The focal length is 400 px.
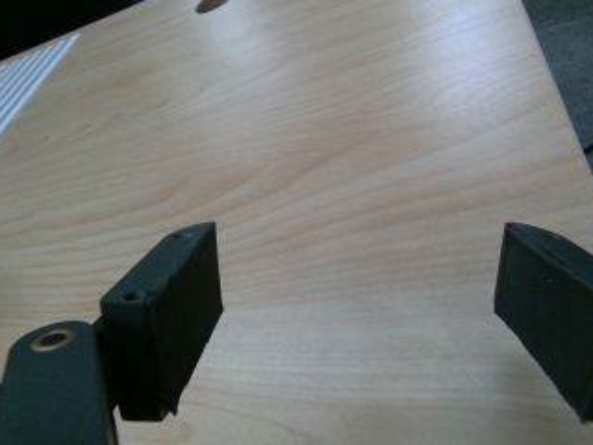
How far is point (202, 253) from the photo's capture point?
0.090 m

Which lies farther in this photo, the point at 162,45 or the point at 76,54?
the point at 76,54

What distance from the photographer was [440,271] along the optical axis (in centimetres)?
14.6

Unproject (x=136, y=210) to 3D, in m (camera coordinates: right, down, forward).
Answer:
(-0.096, -0.007, 0.249)

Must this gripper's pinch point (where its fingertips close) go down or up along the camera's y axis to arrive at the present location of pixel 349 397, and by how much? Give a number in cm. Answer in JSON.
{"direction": "down", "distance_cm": 5.3}

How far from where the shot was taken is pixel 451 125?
18.3 centimetres

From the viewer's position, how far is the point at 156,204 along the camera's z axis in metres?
0.244

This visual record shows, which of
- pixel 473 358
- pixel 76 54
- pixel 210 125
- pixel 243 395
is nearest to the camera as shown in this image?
pixel 473 358

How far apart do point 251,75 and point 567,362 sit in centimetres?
26.7

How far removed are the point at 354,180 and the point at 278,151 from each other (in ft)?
0.182

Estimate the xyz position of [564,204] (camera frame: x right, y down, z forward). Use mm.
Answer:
(98, -6, 140)

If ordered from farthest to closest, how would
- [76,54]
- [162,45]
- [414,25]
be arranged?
[76,54]
[162,45]
[414,25]

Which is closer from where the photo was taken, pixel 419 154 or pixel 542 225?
pixel 542 225

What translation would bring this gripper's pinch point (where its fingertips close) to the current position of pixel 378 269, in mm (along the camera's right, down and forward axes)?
(16, 12, 46)

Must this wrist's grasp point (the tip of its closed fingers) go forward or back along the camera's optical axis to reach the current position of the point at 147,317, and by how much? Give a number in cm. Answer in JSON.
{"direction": "back", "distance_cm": 4.3}

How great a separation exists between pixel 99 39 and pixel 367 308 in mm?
498

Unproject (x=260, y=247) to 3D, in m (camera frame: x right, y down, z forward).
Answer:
(-0.016, 0.012, 0.190)

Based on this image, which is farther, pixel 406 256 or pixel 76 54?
pixel 76 54

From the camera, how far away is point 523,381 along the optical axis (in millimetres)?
115

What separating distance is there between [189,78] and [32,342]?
0.965ft

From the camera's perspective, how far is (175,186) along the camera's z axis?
0.810 ft

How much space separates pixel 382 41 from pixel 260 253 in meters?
0.155

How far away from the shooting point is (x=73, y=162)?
1.060ft

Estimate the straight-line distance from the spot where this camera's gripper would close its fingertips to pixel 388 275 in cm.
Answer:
4.9

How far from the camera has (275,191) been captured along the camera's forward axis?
20.8 centimetres

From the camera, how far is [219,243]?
203 mm

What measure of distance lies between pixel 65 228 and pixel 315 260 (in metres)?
0.186
